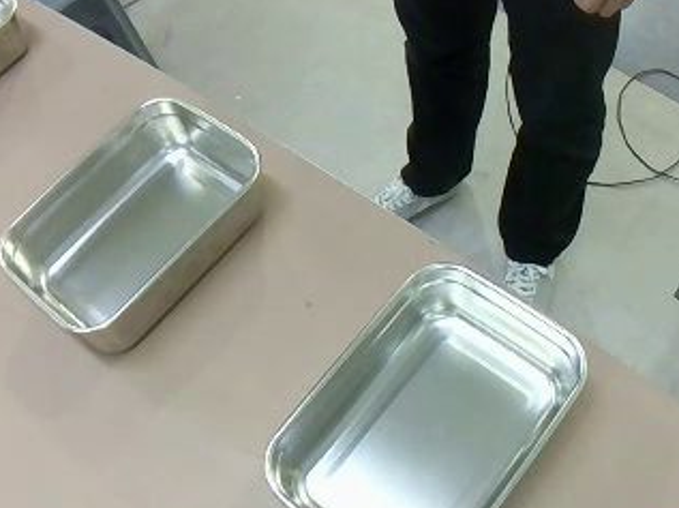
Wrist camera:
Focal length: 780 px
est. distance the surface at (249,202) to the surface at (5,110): 0.3 m
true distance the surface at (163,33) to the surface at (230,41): 0.2 m
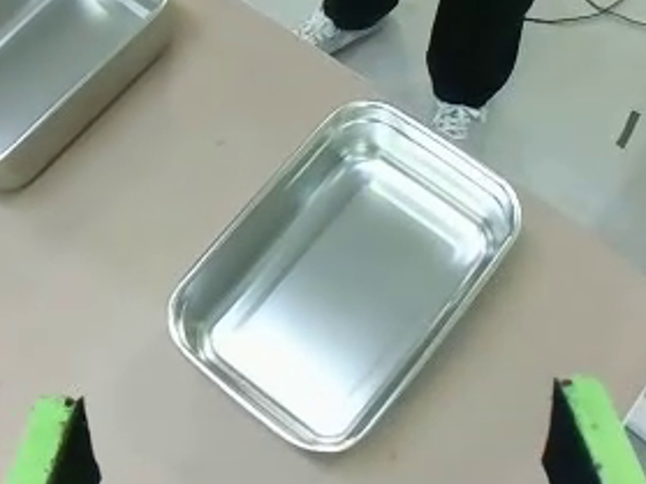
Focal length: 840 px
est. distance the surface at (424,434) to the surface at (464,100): 1.1 m
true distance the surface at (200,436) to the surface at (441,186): 0.2 m
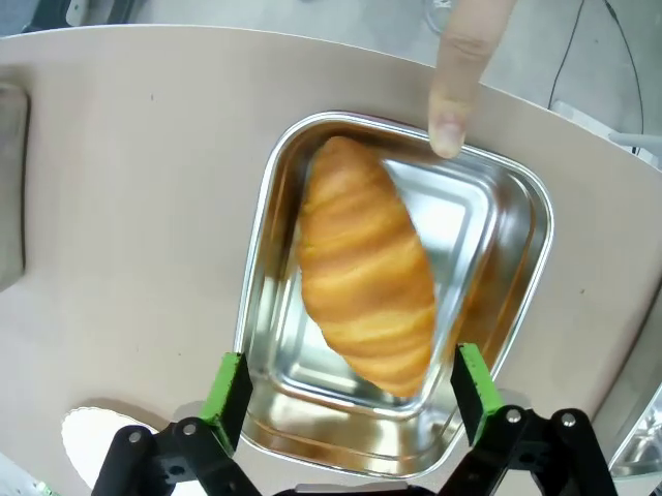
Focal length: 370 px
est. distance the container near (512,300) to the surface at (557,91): 1.1 m
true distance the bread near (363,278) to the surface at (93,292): 0.2 m
